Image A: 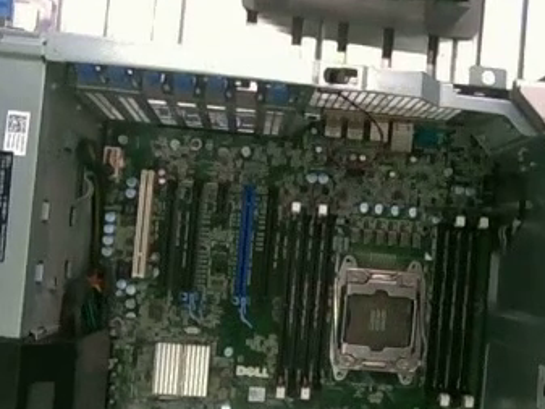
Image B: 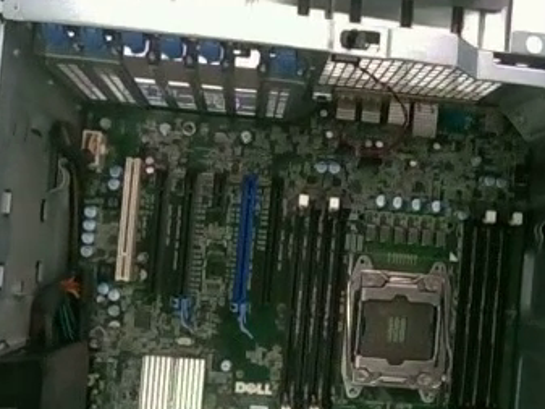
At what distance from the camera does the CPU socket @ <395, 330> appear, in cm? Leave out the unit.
45.5
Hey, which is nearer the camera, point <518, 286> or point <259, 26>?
point <259, 26>
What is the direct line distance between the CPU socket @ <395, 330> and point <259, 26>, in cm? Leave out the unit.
24.4
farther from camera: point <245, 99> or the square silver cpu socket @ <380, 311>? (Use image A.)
square silver cpu socket @ <380, 311>
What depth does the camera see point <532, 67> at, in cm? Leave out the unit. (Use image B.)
34.6
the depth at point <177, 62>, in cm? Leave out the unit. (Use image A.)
38.3
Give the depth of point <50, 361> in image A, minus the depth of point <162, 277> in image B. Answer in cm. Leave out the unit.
-7.0
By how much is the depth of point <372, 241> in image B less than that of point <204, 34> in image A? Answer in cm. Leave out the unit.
9.4
